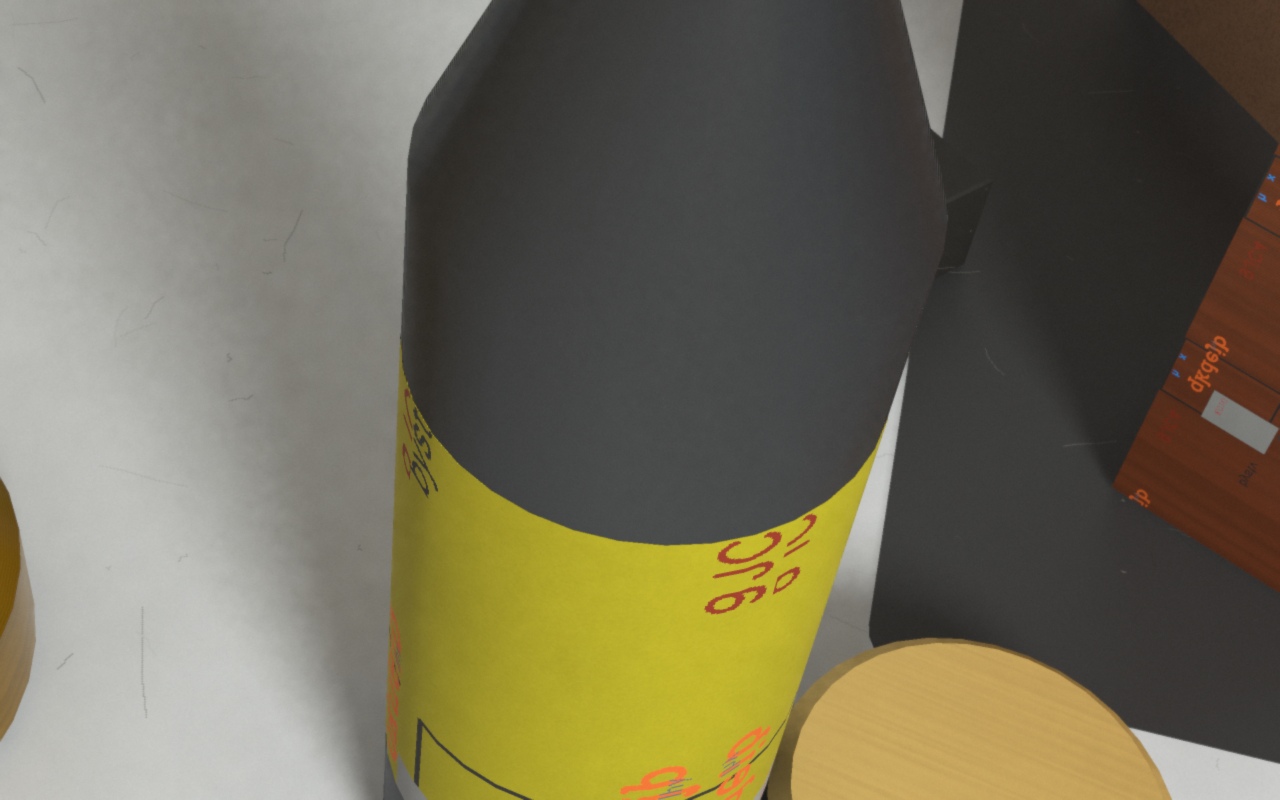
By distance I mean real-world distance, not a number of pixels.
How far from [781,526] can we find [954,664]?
0.14 meters

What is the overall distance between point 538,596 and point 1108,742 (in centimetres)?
16.3

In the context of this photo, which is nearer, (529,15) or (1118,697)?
(529,15)

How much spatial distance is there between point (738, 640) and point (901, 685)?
0.370ft

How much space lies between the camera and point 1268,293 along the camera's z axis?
0.42m

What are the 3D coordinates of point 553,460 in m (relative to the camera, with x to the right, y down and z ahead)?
(-0.012, 0.008, 0.258)

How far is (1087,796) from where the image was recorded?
383mm

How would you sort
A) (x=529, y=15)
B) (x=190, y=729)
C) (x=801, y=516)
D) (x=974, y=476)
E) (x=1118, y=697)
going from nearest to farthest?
(x=529, y=15)
(x=801, y=516)
(x=190, y=729)
(x=1118, y=697)
(x=974, y=476)

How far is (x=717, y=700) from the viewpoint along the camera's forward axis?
0.999ft

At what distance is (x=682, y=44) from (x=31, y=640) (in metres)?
0.25

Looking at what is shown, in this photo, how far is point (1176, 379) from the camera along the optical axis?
1.482 ft

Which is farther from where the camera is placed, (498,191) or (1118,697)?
(1118,697)

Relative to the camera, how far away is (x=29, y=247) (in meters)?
0.50

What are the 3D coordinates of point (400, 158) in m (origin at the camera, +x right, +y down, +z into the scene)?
(-0.068, -0.068, 0.536)

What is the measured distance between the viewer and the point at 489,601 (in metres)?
0.29

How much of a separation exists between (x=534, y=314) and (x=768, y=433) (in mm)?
36

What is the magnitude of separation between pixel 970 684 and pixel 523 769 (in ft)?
0.39

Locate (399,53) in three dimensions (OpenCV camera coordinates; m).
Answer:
(-0.072, -0.103, 0.567)

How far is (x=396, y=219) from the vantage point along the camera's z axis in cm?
52.0

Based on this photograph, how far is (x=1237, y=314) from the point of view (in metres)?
0.43

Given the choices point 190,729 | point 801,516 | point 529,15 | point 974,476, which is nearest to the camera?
point 529,15

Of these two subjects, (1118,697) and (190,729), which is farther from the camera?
(1118,697)

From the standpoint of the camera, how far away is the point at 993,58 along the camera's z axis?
23.61 inches
